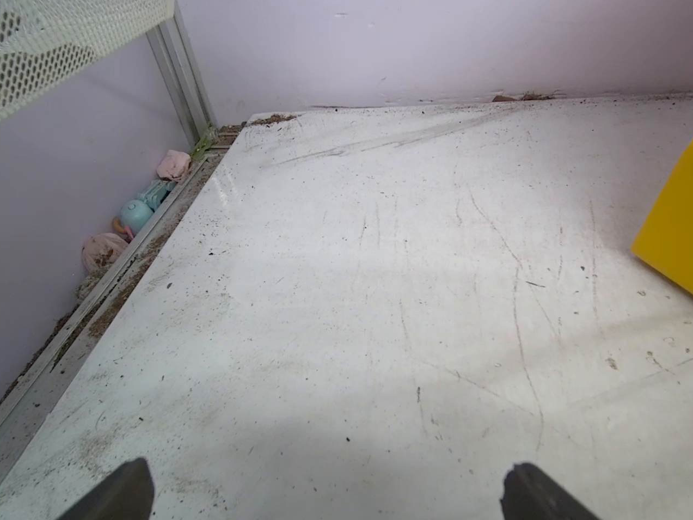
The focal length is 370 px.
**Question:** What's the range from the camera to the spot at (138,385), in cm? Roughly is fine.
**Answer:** Roughly 21 cm.

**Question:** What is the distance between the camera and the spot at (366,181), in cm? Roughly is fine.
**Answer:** Roughly 32 cm.

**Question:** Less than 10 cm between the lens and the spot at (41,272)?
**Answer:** No.

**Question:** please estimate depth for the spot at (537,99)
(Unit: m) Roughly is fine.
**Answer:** Roughly 0.38 m.

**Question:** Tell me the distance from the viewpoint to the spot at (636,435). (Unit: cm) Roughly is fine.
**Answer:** Roughly 16 cm.

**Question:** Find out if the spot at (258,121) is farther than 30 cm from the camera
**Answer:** Yes.

